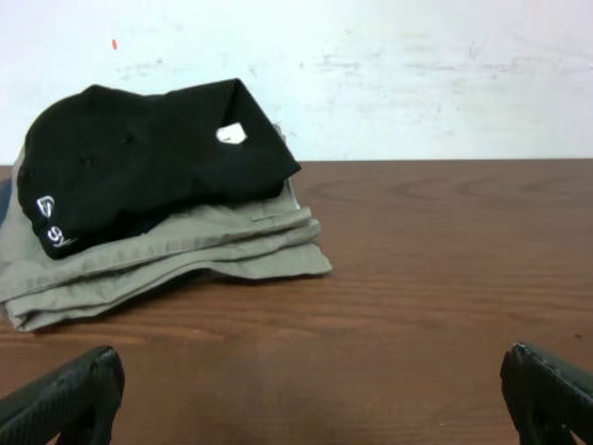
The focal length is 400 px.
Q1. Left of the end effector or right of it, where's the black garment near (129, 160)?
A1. left

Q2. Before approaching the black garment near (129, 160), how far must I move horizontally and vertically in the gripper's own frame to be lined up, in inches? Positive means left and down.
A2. (+6.1, +1.1)

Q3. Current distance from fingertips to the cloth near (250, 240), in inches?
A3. 10.6

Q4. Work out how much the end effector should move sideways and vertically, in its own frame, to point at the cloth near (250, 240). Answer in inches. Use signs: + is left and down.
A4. (+2.2, +3.9)

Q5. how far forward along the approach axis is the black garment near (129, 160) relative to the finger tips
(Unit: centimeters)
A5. 25.3

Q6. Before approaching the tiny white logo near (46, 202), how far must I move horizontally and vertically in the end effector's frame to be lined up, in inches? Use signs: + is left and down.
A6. (+8.2, +2.0)

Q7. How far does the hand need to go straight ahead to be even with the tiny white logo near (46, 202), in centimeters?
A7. 21.5

